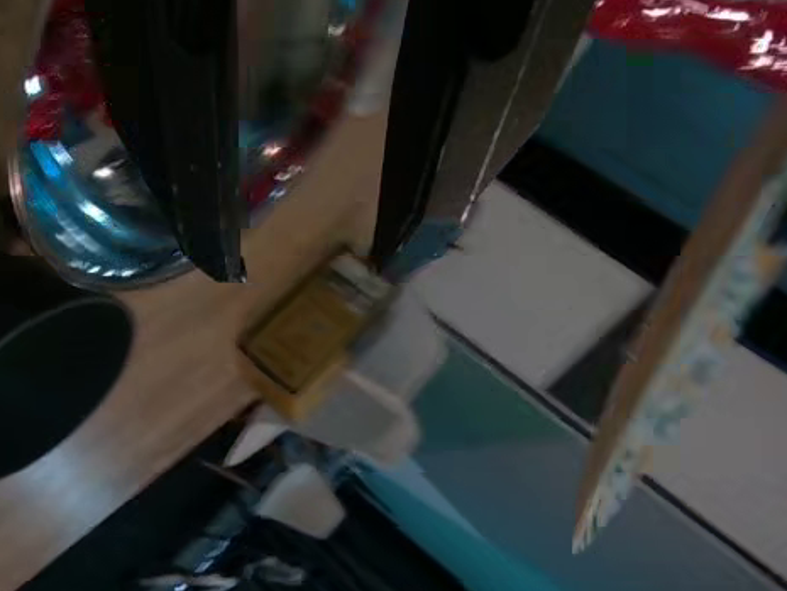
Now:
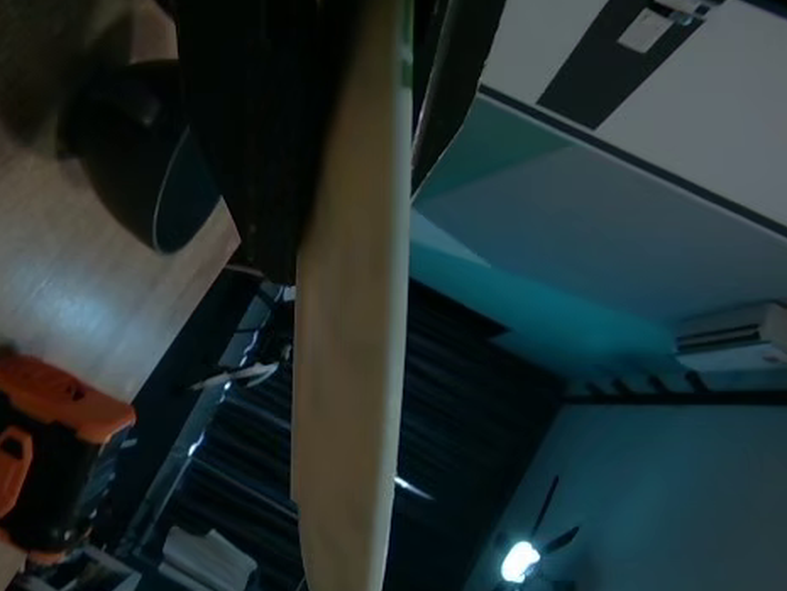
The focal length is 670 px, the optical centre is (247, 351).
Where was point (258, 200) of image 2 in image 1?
on the gripper
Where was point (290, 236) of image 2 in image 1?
on the gripper
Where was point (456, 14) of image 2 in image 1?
on the gripper
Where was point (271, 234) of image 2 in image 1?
on the gripper
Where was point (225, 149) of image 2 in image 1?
on the gripper
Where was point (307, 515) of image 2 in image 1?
on the gripper
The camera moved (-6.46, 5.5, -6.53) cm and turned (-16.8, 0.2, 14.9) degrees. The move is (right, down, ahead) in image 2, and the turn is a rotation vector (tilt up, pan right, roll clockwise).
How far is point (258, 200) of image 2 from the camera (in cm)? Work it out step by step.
Same point in image 1: it moves with the camera, so can't triangulate
Depth by eye: about 8.0 cm
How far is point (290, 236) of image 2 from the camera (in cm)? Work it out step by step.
Same point in image 1: it moves with the camera, so can't triangulate
Depth by eye: about 8.5 cm
